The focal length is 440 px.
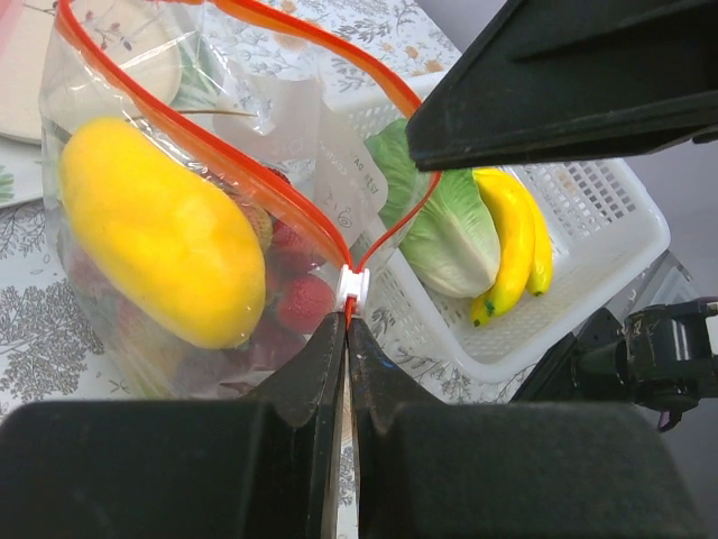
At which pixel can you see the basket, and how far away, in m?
[583, 225], 0.533 m

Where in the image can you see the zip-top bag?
[286, 118]

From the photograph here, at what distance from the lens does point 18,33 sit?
0.38 metres

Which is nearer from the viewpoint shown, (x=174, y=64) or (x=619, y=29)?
(x=619, y=29)

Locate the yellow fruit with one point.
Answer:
(158, 230)

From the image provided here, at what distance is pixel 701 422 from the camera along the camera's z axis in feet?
1.76

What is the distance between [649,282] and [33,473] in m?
0.72

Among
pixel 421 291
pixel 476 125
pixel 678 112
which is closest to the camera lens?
pixel 678 112

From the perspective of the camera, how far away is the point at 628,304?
0.57 metres

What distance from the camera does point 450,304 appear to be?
17.82 inches

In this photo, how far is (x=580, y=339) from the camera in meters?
0.50

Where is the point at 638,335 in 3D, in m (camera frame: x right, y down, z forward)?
(0.263, 0.056, 0.396)

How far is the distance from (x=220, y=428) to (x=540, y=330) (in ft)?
1.21

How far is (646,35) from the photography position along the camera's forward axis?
0.11m

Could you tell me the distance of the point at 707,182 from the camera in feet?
1.83

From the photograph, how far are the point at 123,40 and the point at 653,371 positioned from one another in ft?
1.87

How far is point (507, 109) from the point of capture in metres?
0.12

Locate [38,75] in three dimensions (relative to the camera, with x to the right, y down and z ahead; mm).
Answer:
(-265, -168, 370)

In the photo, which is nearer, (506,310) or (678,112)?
(678,112)

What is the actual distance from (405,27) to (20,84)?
0.47 m
